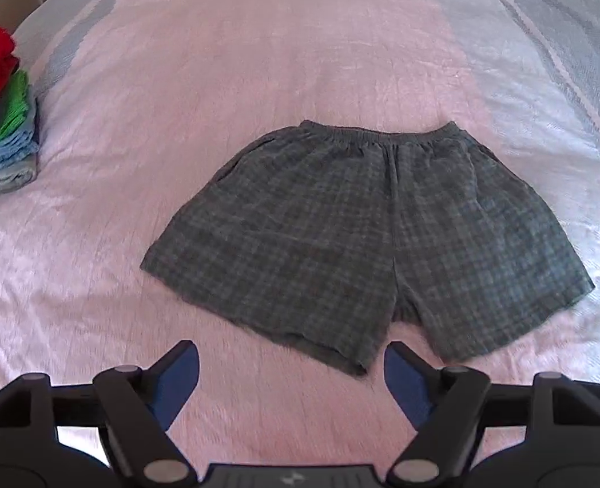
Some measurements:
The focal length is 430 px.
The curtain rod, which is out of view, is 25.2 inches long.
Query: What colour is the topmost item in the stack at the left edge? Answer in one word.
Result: Red
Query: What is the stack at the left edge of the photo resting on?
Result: The bedspread
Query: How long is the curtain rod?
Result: The curtain rod is 25.2 inches long.
Query: Find the real distance, not the image one, between the plaid shorts at <365, 247> and the spot at pixel <492, 361>. Round it.
Result: Approx. 8 inches
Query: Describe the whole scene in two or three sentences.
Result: A pair of dark grey plaid shorts with an elastic waistband lies spread out on a pale pink and grey-blue cover. A stack of folded cloth items in several colours is partly visible at the left edge. The black jaws of a gripper with bluish pads reach in from the bottom.
